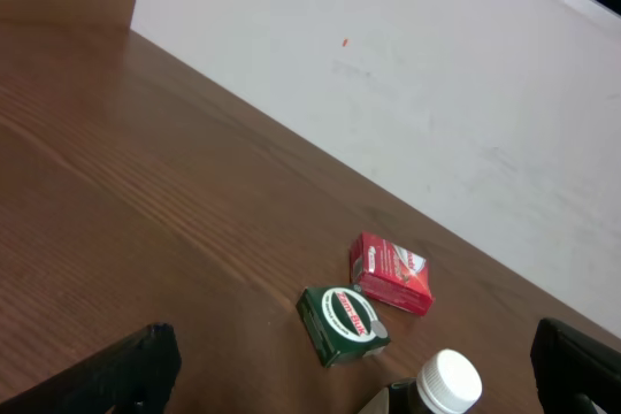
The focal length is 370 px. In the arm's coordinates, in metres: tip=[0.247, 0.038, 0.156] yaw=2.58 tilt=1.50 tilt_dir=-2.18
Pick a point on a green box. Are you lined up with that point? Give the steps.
Green box: pixel (347, 332)
Going straight down, the gripper lands: below the picture
Gap right in the picture: about 0.081 m
Gap up in the picture: about 0.140 m
Picture right, in the arm's axes = (cos(yaw), sin(yaw)) = (cos(2.58), sin(2.58)) = (-0.846, 0.533)
Picture up, in the arm's axes = (-sin(yaw), cos(yaw)) = (-0.533, -0.846)
Move = gap right * picture right + gap up * picture up = 0.081 * (-0.846, 0.533) + 0.140 * (-0.533, -0.846) = (-0.143, -0.075) m
New position = tip + move = (0.247, 0.038) + (-0.143, -0.075) = (0.104, -0.037) m
Length of the move = sqrt((-0.143)^2 + (-0.075)^2) = 0.161 m
Lined up (within 0.02 m)? 0.161 >= 0.02, so no
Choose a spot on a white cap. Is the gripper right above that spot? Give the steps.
White cap: pixel (450, 383)
Going straight down, the gripper lands: below the picture
Gap right in the picture: about 0.095 m
Gap up in the picture: about 0.053 m
Picture right, in the arm's axes = (cos(yaw), sin(yaw)) = (cos(2.58), sin(2.58)) = (-0.846, 0.533)
Picture up, in the arm's axes = (-sin(yaw), cos(yaw)) = (-0.533, -0.846)
Move = gap right * picture right + gap up * picture up = 0.095 * (-0.846, 0.533) + 0.053 * (-0.533, -0.846) = (-0.109, 0.006) m
New position = tip + move = (0.247, 0.038) + (-0.109, 0.006) = (0.138, 0.044) m
Length of the move = sqrt((-0.109)^2 + 0.006^2) = 0.109 m
Lined up (within 0.02 m)? 0.109 >= 0.02, so no
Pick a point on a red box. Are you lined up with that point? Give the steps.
Red box: pixel (388, 268)
Going straight down, the gripper lands: below the picture
Gap right in the picture: about 0.122 m
Gap up in the picture: about 0.233 m
Picture right, in the arm's axes = (cos(yaw), sin(yaw)) = (cos(2.58), sin(2.58)) = (-0.846, 0.533)
Picture up, in the arm's axes = (-sin(yaw), cos(yaw)) = (-0.533, -0.846)
Move = gap right * picture right + gap up * picture up = 0.122 * (-0.846, 0.533) + 0.233 * (-0.533, -0.846) = (-0.227, -0.132) m
New position = tip + move = (0.247, 0.038) + (-0.227, -0.132) = (0.020, -0.094) m
Length of the move = sqrt((-0.227)^2 + (-0.132)^2) = 0.263 m
Lined up (within 0.02 m)? 0.263 >= 0.02, so no
